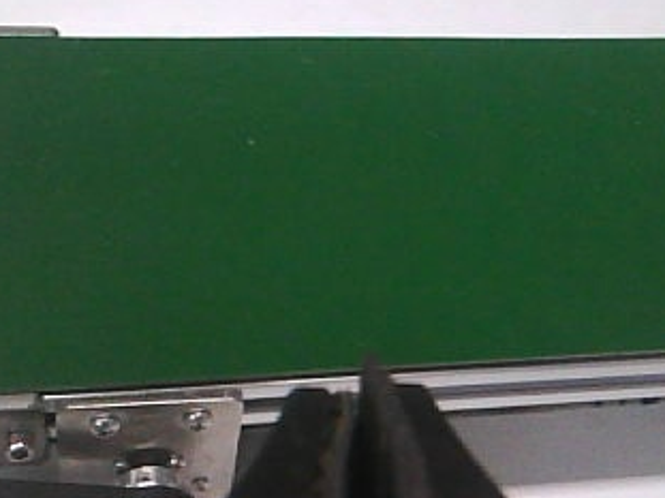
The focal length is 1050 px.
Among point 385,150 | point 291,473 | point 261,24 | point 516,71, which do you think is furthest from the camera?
point 261,24

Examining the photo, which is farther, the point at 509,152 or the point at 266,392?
the point at 509,152

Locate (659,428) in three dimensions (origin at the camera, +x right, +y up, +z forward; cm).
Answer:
(11.6, -6.3, 37.2)

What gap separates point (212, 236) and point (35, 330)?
60 millimetres

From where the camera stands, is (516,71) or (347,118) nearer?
(347,118)

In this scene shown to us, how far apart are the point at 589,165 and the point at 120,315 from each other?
0.168 meters

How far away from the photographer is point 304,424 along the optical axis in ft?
0.367

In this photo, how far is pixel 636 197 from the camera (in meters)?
0.353

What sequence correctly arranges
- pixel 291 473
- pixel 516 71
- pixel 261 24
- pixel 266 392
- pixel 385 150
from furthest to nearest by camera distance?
pixel 261 24 > pixel 516 71 > pixel 385 150 > pixel 266 392 > pixel 291 473

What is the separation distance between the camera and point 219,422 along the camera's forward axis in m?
0.291

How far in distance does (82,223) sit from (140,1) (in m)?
0.219

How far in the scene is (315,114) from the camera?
36.3cm

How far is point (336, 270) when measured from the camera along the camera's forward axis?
1.044 feet

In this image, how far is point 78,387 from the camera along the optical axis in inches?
11.07

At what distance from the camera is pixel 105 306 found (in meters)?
0.300

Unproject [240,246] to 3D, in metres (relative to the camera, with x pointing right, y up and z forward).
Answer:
(-0.028, 0.001, 0.320)

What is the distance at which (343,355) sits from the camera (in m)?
0.298

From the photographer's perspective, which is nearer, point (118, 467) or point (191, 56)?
point (118, 467)

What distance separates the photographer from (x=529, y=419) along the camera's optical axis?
0.366 m

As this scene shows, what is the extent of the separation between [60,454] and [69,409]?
1.6 cm

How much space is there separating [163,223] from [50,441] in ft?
0.246

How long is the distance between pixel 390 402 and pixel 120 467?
19.3 cm

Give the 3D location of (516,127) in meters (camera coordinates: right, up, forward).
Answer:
(0.065, 0.043, 0.370)
